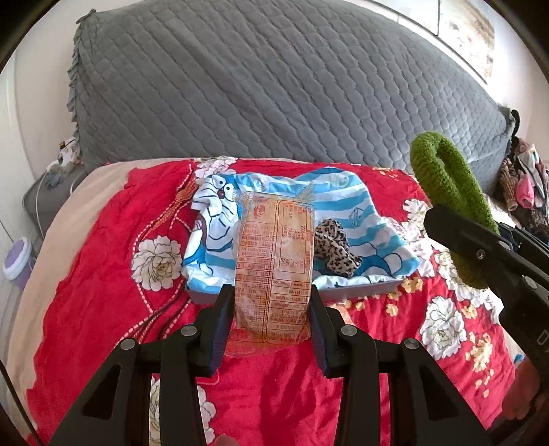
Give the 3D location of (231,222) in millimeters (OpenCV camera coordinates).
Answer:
(-69, -21, 359)

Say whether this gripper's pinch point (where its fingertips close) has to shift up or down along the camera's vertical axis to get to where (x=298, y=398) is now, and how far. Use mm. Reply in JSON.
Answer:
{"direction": "down", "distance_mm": 145}

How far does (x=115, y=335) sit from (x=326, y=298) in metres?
0.28

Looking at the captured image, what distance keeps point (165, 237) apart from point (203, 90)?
1.340ft

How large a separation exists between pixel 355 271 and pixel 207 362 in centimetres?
27.9

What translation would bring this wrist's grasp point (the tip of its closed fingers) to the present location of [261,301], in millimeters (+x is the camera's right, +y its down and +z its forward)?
(-4, -4, -36)

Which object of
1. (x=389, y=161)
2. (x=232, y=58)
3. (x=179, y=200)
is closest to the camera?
(x=179, y=200)

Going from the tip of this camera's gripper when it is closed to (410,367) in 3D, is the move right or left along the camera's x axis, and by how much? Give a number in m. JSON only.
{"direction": "right", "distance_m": 0.048}

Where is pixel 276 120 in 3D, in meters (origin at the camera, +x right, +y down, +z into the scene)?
(0.012, -0.316, 0.524)

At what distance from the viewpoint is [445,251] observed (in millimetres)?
337

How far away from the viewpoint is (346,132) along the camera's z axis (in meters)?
0.56

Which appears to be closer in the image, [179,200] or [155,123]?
[179,200]

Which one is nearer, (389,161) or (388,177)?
(388,177)

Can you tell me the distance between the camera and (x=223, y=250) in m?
0.32

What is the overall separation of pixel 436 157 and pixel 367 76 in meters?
0.60

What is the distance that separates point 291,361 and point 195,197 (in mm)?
288

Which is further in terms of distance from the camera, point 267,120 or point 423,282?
point 267,120

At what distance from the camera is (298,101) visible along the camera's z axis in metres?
0.50

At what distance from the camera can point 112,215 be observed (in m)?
0.32

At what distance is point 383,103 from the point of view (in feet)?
1.65

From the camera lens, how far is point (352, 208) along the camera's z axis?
0.39m

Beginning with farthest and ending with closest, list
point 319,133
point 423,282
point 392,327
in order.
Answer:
point 319,133 → point 423,282 → point 392,327

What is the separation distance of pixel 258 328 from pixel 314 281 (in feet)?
0.56

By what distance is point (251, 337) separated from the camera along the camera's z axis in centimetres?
9.1

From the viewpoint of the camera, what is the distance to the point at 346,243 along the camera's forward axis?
31.0 centimetres

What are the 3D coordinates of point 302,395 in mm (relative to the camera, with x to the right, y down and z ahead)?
(34, 177, 184)

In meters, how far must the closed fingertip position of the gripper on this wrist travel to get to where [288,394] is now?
0.15
